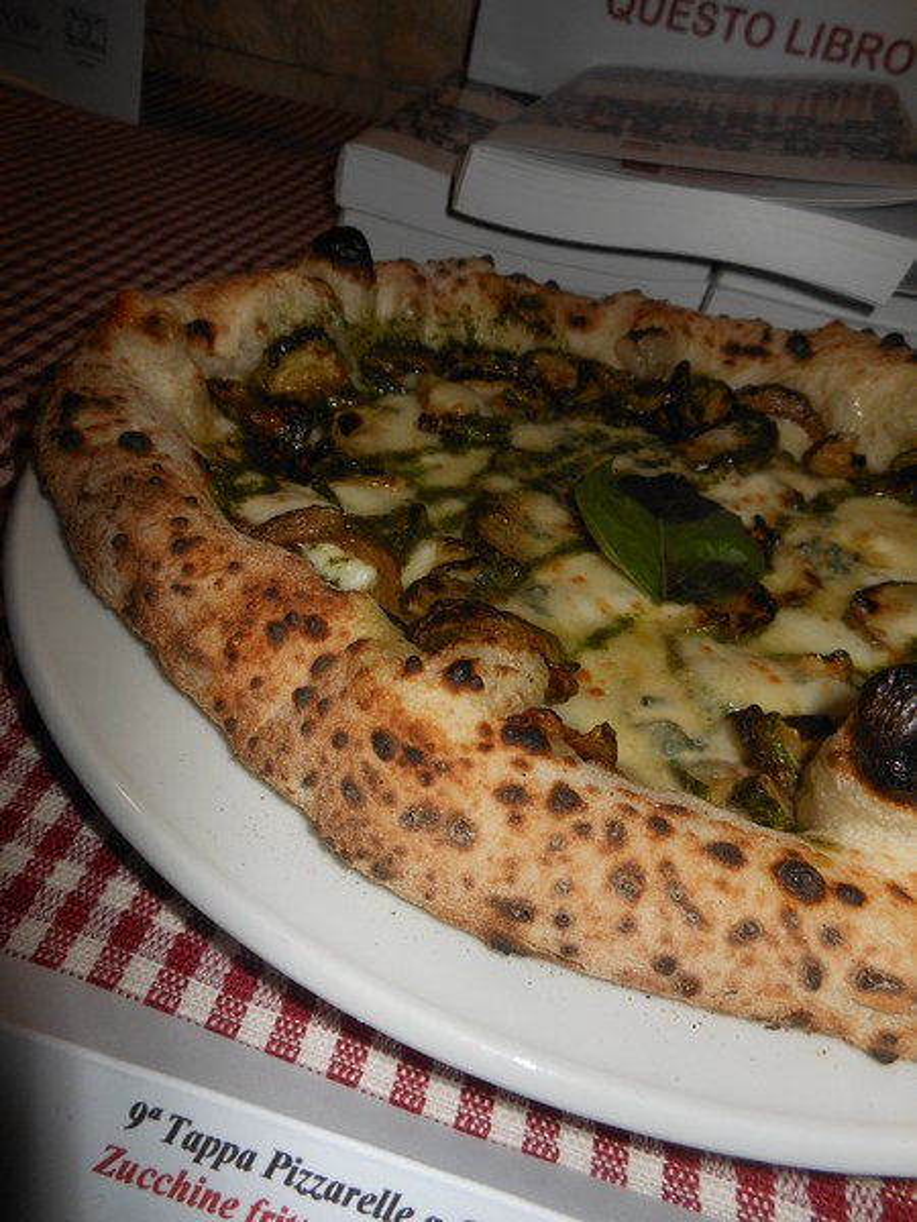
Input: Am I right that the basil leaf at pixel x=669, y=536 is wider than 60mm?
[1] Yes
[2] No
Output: [2]
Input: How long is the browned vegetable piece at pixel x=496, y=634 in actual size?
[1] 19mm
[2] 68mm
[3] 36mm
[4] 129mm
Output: [3]
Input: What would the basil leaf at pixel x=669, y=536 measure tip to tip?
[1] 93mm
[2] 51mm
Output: [2]
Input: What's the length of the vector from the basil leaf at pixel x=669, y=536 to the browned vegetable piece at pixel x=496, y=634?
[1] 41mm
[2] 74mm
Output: [2]
